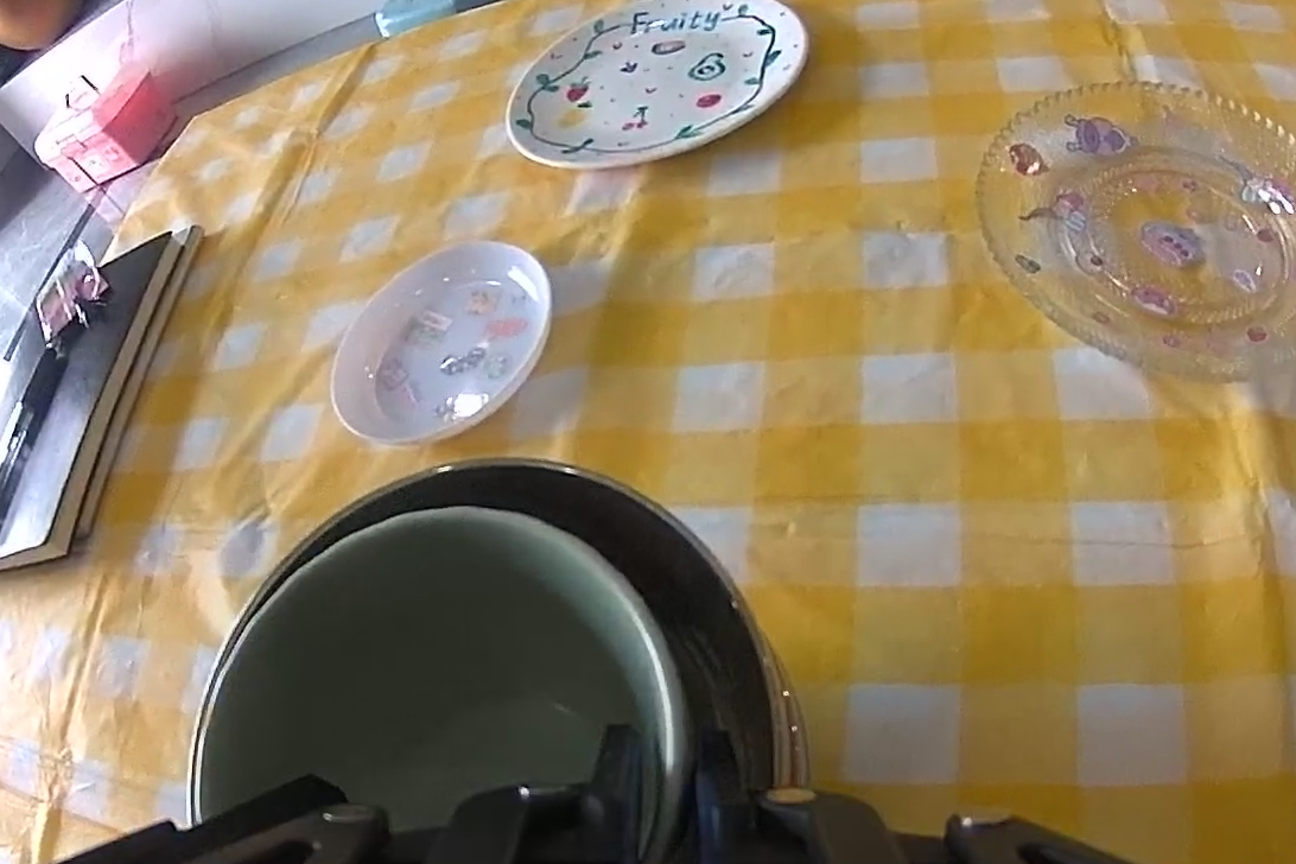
### Pretend the robot grabs the white decorated plate @ column 665, row 75 and brings it to the small white dish @ column 453, row 331. Does the gripper carry it left or right in the frame?
[A] right
[B] left
[B]

### Is the small white dish @ column 453, row 331 broader than 5 centimetres?
[A] Yes
[B] No
[A]

### The white decorated plate @ column 665, row 75 stays where it is. Does the green bowl @ column 453, row 653 need to be moved left or right to reach it?
[A] right
[B] left
[A]

### Depth from the camera, the small white dish @ column 453, row 331 as reference: is the green bowl @ column 453, row 653 farther or closer?
[A] farther
[B] closer
[B]

### With respect to the camera, is the green bowl @ column 453, row 653 moved farther or closer when it's brought to the white decorated plate @ column 665, row 75?
[A] farther
[B] closer
[A]

